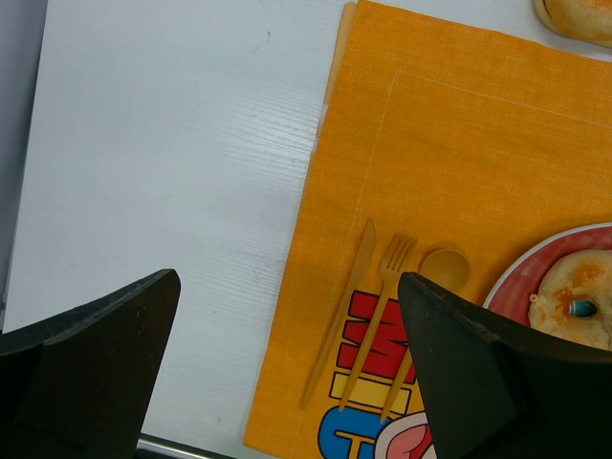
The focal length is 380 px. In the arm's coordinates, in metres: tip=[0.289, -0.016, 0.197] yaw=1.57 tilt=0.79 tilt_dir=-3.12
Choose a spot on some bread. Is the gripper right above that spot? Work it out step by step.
Bread: at (580, 19)
Going straight down, the gripper lands at: (301, 235)
Offset right in the picture ≈ 0.206 m
Offset up in the picture ≈ 0.164 m
Picture right, in the arm's axes = (cos(yaw), sin(yaw)) = (cos(1.57), sin(1.57)) = (0.001, 1.000)
Picture up, in the arm's axes = (-sin(yaw), cos(yaw)) = (-1.000, 0.001)
Move = offset right * picture right + offset up * picture up = 0.206 * (0.001, 1.000) + 0.164 * (-1.000, 0.001) = (-0.164, 0.206) m
Goal = tip + move = (0.289, -0.016) + (-0.164, 0.206) = (0.125, 0.190) m
Distance to move = sqrt((-0.164)^2 + 0.206^2) = 0.263 m
Lined up (within 0.02 m)? 0.263 >= 0.02, so no
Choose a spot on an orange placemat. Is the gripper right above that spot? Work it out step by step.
Orange placemat: at (466, 136)
Going straight down, the gripper lands at: (301, 235)
Offset right in the picture ≈ 0.140 m
Offset up in the picture ≈ 0.085 m
Picture right, in the arm's axes = (cos(yaw), sin(yaw)) = (cos(1.57), sin(1.57)) = (0.001, 1.000)
Picture up, in the arm's axes = (-sin(yaw), cos(yaw)) = (-1.000, 0.001)
Move = offset right * picture right + offset up * picture up = 0.140 * (0.001, 1.000) + 0.085 * (-1.000, 0.001) = (-0.085, 0.140) m
Goal = tip + move = (0.289, -0.016) + (-0.085, 0.140) = (0.204, 0.124) m
Distance to move = sqrt((-0.085)^2 + 0.140^2) = 0.164 m
Lined up (within 0.02 m)? 0.164 >= 0.02, so no
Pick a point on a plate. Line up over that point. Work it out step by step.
Plate: at (507, 300)
Going straight down, the gripper lands at: (301, 235)
Offset right in the picture ≈ 0.174 m
Offset up in the picture ≈ -0.052 m
Picture right, in the arm's axes = (cos(yaw), sin(yaw)) = (cos(1.57), sin(1.57)) = (0.001, 1.000)
Picture up, in the arm's axes = (-sin(yaw), cos(yaw)) = (-1.000, 0.001)
Move = offset right * picture right + offset up * picture up = 0.174 * (0.001, 1.000) + (-0.052) * (-1.000, 0.001) = (0.052, 0.174) m
Goal = tip + move = (0.289, -0.016) + (0.052, 0.174) = (0.341, 0.158) m
Distance to move = sqrt(0.052^2 + 0.174^2) = 0.182 m
Already lined up (within 0.02 m)? 0.182 >= 0.02, so no
